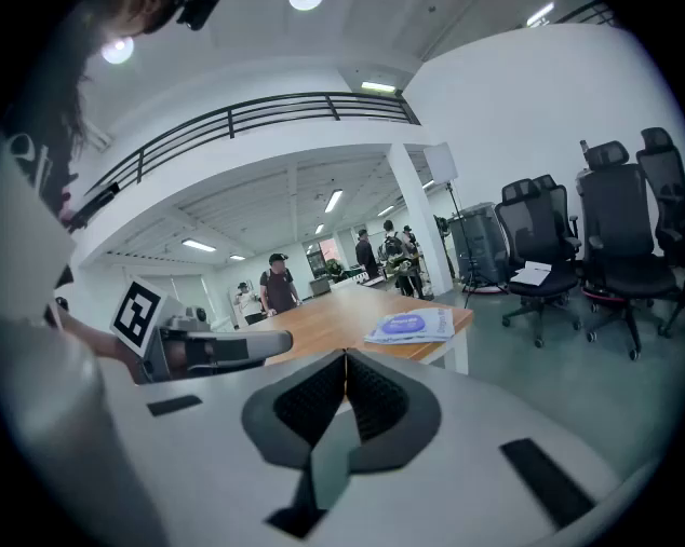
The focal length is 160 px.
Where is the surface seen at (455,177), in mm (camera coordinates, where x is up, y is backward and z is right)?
(1008, -1352, 1182)

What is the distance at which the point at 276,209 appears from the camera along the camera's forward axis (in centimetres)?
360.4

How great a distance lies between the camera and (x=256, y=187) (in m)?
2.39

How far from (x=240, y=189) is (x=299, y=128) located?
138.0 centimetres

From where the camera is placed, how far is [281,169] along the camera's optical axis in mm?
2220

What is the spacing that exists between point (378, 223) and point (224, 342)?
5.58 meters

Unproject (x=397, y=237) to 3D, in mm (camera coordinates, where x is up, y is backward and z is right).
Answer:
(676, -2955, 1033)

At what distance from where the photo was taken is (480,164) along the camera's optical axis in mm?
1581

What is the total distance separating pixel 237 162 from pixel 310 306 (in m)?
1.84

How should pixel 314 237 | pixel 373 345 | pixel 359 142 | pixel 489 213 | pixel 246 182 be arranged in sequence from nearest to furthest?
pixel 373 345 → pixel 489 213 → pixel 359 142 → pixel 246 182 → pixel 314 237

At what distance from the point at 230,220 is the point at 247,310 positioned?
2187mm

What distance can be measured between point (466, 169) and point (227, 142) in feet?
10.66

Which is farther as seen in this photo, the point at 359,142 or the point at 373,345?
the point at 359,142

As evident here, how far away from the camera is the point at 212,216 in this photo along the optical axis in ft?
8.56

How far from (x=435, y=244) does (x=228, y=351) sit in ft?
8.31

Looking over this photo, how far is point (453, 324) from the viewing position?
349mm

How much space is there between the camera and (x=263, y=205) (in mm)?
3153

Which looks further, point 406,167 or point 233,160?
point 406,167

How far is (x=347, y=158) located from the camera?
8.165 feet

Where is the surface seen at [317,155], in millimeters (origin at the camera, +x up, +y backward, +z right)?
(1552, -1856, -338)

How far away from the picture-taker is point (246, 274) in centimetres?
521.6

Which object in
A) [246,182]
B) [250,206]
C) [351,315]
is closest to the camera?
[351,315]

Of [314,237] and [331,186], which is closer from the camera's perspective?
[331,186]
